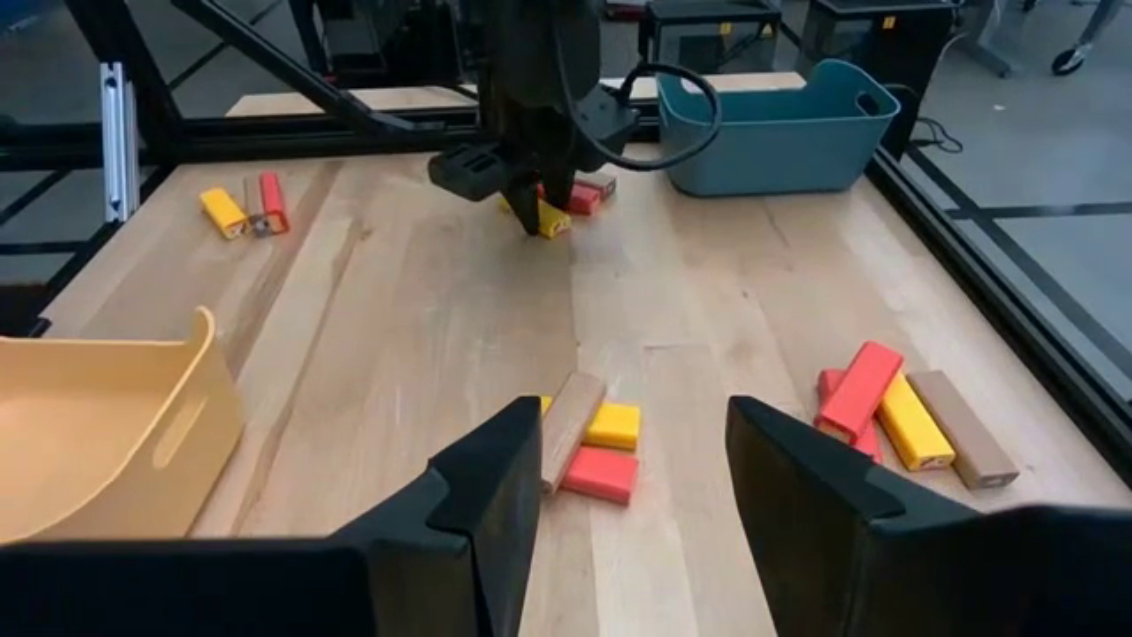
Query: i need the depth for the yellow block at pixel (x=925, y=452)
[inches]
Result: Estimated at 12.5 inches.
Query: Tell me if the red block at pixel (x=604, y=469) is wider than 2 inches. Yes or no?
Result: no
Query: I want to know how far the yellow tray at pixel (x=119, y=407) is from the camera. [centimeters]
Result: Depth: 36.8 centimeters.
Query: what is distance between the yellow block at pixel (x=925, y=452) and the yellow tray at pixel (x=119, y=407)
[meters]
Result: That's roughly 0.495 meters.
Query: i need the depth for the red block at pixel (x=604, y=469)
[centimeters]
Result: I'd estimate 31.7 centimeters.
